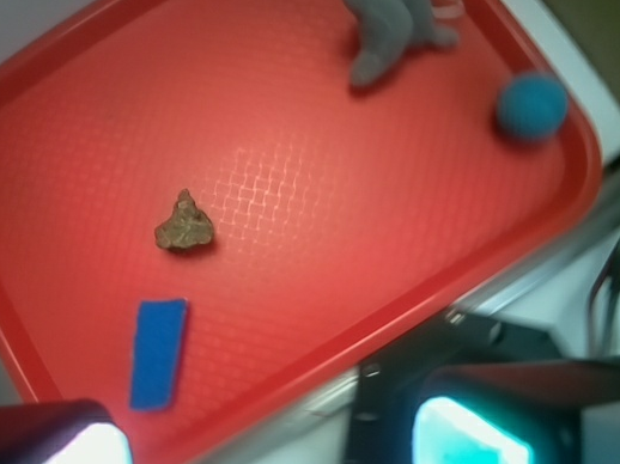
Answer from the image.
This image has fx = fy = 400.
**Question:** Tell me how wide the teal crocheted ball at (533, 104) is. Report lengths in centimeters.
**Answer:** 4.3

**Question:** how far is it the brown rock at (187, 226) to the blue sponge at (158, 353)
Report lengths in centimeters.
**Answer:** 8.3

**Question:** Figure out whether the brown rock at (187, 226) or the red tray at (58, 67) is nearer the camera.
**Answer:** brown rock

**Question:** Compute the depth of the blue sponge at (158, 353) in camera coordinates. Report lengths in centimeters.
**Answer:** 25.2

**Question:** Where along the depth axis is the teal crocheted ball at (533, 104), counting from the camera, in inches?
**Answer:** 9.1

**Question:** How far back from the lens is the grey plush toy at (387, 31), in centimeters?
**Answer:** 22.8

